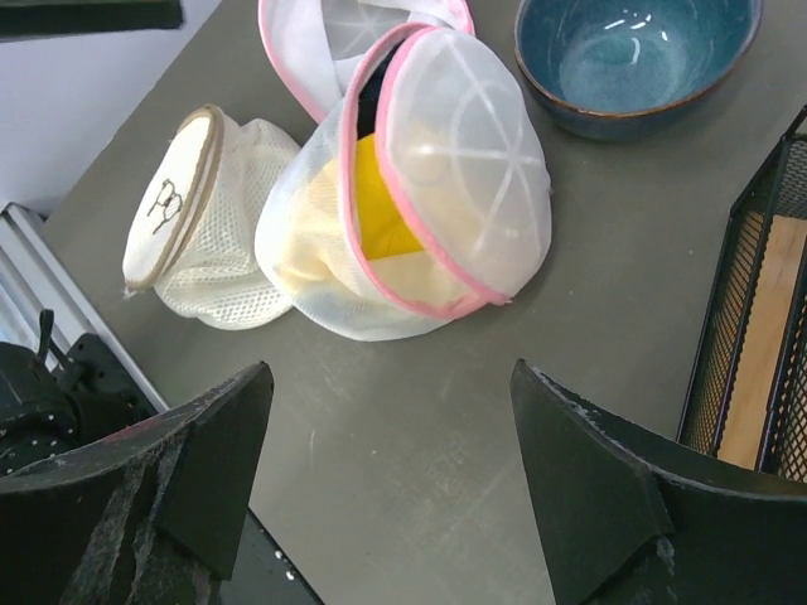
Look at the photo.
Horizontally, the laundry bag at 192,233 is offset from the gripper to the left.
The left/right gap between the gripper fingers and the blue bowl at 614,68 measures 16.0 cm right.
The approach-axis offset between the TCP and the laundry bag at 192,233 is 19.6 cm.
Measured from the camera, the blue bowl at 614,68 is 36.0 cm away.
